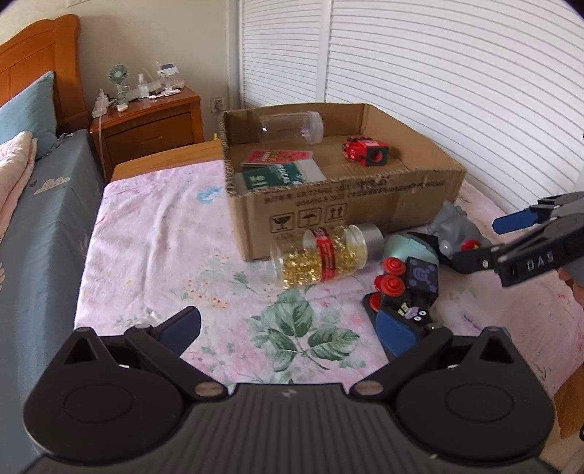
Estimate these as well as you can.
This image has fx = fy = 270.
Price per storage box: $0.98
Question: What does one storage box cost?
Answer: One storage box costs $0.98.

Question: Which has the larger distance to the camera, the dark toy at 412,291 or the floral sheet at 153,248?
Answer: Between the dark toy at 412,291 and the floral sheet at 153,248, the more distant from the lens is the floral sheet.

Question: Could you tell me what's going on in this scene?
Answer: A robot's black gripper reaches over a surface covered with a floral cloth, where several objects lie around an open brown box. Another dark gripper comes in from the right, next to a grey object. Behind them are a bed, a wooden nightstand and white louvred doors.

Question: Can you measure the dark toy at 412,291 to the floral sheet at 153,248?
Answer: The actual distance between the dark toy at 412,291 and the floral sheet at 153,248 is close to 0.250 meters.

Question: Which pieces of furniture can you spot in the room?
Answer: A bed, a nightstand and a cloth-covered table.

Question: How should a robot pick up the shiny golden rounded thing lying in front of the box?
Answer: Grip it gently around its middle, since its smooth, rounded surface could slip or roll.

